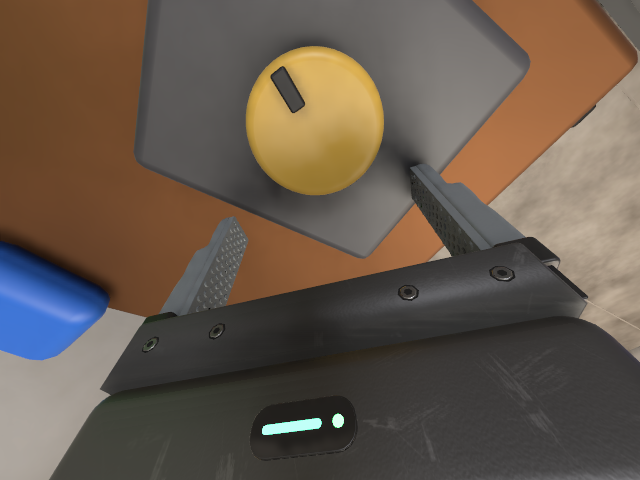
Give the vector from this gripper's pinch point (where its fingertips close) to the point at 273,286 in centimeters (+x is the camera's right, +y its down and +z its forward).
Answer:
(-5.1, 7.0, 11.2)

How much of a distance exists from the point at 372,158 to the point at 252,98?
52 mm

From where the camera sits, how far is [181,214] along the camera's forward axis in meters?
0.209

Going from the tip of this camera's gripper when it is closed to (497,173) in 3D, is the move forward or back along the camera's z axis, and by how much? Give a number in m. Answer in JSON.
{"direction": "forward", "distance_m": 0.040}

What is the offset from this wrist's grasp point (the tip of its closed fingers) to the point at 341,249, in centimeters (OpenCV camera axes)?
(1.4, 2.7, 2.2)

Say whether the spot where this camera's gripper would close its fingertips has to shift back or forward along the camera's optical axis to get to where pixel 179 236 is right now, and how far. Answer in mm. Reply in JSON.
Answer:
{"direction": "forward", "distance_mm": 71}

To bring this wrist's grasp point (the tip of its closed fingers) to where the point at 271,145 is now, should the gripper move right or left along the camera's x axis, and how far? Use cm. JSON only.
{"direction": "left", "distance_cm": 2.1}

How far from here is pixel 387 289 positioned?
61 millimetres

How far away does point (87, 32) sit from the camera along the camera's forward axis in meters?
0.138

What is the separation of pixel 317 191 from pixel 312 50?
51mm

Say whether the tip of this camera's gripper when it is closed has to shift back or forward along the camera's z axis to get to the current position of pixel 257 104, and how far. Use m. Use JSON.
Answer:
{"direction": "back", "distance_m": 0.060}

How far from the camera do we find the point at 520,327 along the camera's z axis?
46 mm

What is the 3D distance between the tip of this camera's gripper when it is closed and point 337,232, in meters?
0.022

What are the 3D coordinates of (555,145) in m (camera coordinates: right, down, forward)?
(0.925, -0.371, 0.969)

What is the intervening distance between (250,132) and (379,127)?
5.1 cm

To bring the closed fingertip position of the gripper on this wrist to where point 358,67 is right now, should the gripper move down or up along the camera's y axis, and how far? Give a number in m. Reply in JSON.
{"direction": "up", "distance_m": 0.040}

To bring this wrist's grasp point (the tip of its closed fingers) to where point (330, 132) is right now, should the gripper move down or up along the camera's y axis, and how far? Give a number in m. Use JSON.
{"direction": "up", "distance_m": 0.022}

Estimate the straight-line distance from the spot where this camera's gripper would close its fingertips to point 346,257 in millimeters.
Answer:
100

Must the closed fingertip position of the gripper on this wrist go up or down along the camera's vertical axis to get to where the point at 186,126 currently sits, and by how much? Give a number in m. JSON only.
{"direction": "up", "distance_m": 0.036}

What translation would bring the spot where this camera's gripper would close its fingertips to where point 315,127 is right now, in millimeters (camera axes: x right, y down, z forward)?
(-3, -24, -55)
